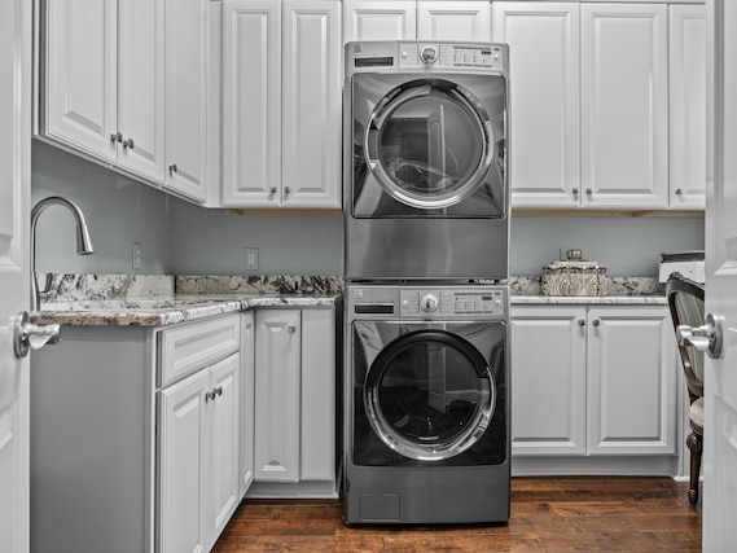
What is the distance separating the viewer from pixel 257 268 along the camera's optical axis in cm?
306

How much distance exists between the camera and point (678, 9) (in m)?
2.71

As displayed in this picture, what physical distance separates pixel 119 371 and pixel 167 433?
0.20m

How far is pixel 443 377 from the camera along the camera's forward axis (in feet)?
7.24

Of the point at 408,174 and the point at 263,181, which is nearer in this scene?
the point at 408,174

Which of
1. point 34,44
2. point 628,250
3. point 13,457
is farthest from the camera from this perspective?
point 628,250

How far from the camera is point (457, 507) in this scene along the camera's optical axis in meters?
2.19

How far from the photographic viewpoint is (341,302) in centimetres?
265

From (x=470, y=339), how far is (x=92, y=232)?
1475mm

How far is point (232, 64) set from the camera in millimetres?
2686

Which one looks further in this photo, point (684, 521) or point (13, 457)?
point (684, 521)

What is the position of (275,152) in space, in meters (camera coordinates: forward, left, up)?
(2.70, 0.44, 0.59)

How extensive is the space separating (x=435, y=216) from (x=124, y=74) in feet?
3.86

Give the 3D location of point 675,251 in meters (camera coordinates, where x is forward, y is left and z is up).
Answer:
(3.07, -1.69, 0.14)

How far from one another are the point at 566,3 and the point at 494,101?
948mm

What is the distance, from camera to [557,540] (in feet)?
6.75

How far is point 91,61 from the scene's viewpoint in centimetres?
155

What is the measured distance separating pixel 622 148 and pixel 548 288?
771 mm

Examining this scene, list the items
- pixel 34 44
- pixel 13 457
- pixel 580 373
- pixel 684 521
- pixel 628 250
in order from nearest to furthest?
1. pixel 13 457
2. pixel 34 44
3. pixel 684 521
4. pixel 580 373
5. pixel 628 250

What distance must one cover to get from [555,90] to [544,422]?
1595 millimetres

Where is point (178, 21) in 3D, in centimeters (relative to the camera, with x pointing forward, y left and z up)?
(222, 74, 99)

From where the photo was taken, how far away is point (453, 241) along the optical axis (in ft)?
7.30

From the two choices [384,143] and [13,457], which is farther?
[384,143]
